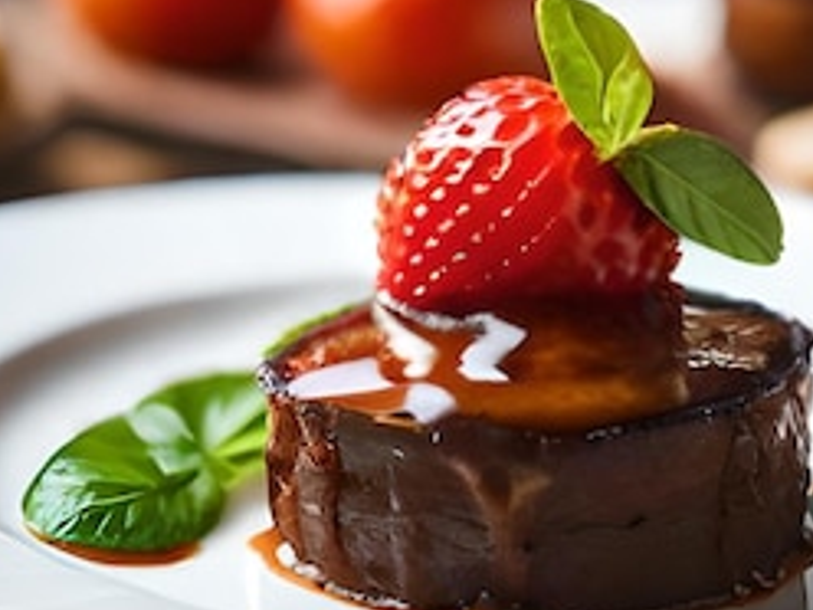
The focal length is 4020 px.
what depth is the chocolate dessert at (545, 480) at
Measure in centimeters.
It's roughly 58.0 cm from the lens.
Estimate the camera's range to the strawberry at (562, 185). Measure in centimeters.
I'd say 59.7 cm.
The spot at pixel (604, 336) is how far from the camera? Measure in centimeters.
About 59.7 cm.
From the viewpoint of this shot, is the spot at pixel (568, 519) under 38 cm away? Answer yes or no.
No
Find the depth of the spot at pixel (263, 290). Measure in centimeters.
It's roughly 73.8 cm from the lens.
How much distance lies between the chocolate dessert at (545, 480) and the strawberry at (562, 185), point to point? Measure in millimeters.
Just about 46 mm.
